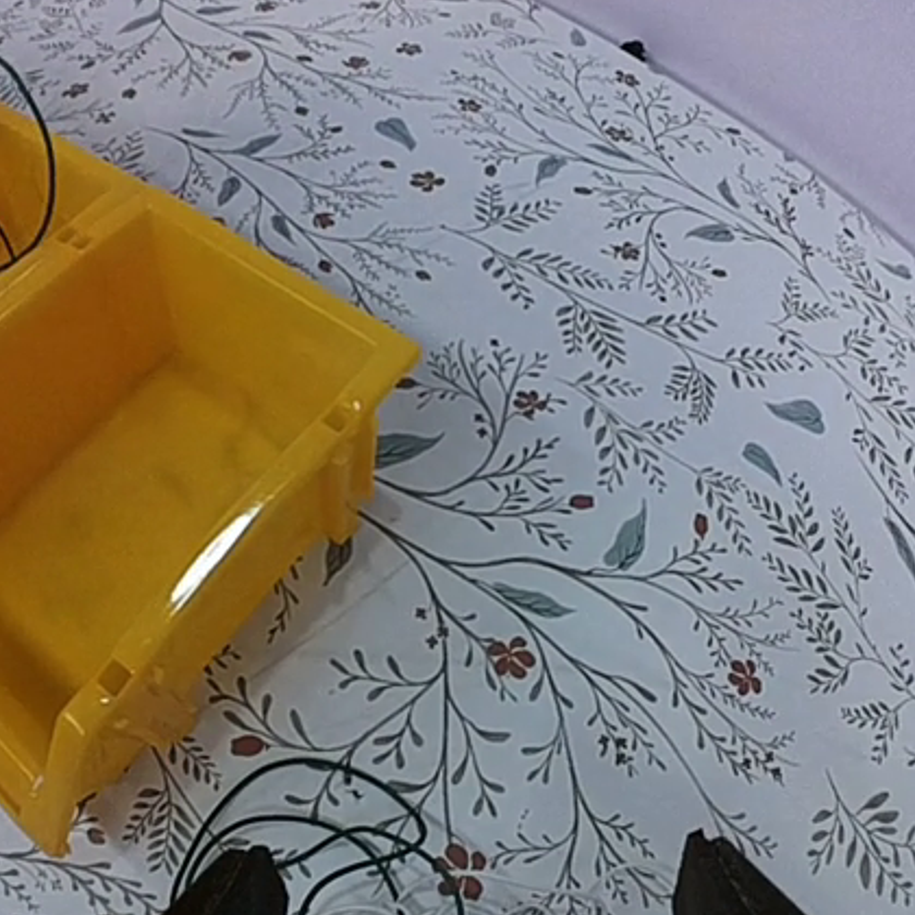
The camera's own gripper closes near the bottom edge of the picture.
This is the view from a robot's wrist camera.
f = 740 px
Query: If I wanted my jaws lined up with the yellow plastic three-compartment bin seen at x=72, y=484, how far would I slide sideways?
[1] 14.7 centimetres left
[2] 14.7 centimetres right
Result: 1
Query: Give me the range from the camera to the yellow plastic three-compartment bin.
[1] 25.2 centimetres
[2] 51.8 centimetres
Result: 1
